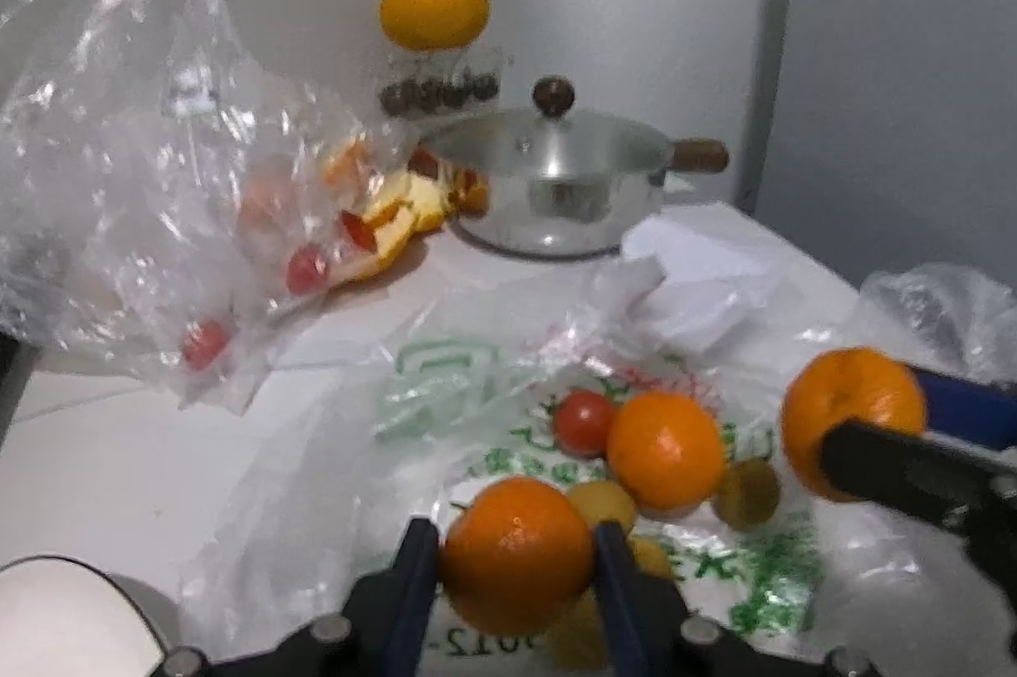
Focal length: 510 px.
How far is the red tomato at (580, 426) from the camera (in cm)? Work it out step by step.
True span ≈ 2.5 cm
Opposite edges: (573, 455), (590, 391)
Span in pixels = √((590 - 573)² + (455 - 391)²) = 66 px
Distance from the camera = focal length × true span / span in pixels = 510 × 2.5 / 66 = 19.3 cm
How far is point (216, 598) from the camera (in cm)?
13.9
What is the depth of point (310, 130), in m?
0.306
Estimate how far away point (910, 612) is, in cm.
13.7
